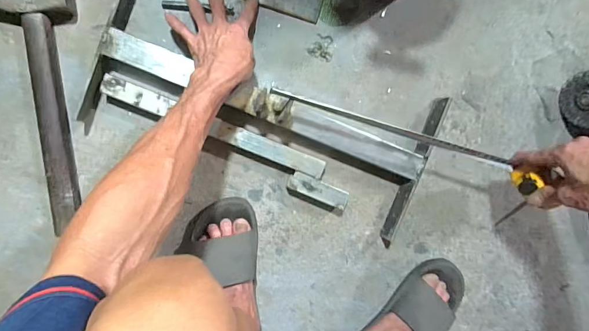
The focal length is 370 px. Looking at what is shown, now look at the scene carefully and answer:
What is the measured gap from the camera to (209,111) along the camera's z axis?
41.2 centimetres

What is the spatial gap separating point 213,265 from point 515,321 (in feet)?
1.784

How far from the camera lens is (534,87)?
65.4 cm

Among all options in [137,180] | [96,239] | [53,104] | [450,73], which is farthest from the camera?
[450,73]

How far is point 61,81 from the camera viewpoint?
522 mm

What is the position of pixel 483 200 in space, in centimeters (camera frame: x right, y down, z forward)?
(32.2, 6.0, 65.6)

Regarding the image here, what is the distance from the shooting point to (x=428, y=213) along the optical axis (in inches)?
25.49

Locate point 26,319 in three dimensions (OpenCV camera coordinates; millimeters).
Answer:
(-171, 98, 227)

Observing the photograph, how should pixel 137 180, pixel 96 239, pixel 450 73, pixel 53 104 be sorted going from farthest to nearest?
pixel 450 73 → pixel 53 104 → pixel 137 180 → pixel 96 239

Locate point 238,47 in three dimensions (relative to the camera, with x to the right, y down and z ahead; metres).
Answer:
(-0.073, -0.153, 0.473)

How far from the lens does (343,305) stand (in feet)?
2.068

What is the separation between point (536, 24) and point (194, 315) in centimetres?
72.1

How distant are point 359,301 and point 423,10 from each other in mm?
488

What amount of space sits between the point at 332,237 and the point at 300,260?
2.56 inches

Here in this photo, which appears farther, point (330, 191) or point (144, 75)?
point (330, 191)

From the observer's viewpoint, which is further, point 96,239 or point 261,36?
point 261,36

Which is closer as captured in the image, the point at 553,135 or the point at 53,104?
the point at 53,104

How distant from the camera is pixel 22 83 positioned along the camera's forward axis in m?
0.517

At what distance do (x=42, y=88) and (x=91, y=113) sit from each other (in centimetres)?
7.1

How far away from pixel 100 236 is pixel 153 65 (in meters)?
0.302

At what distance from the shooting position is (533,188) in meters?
0.520

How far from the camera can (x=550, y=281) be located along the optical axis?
68.7 centimetres

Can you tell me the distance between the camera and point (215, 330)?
0.622 ft
